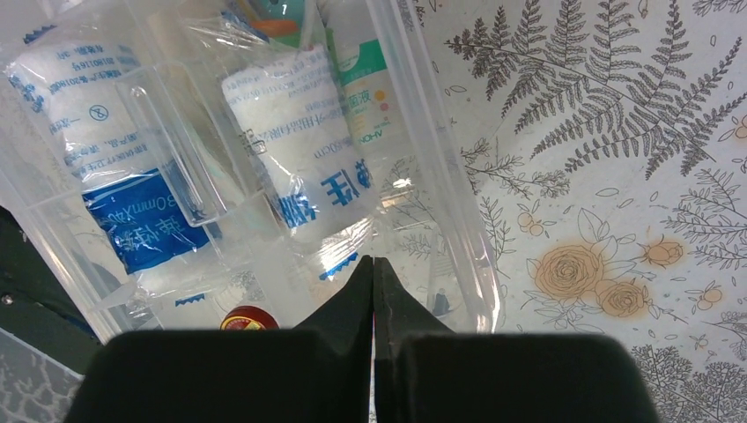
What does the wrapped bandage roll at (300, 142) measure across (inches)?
Best guess: 1.0 inches.
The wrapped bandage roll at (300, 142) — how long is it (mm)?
Probably 50 millimeters.
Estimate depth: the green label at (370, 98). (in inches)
Close to 7.1 inches.
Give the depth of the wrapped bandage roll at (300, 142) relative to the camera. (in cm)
Maybe 10.3 centimeters.
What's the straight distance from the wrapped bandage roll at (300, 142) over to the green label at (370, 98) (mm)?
Around 87 millimeters, point to point.
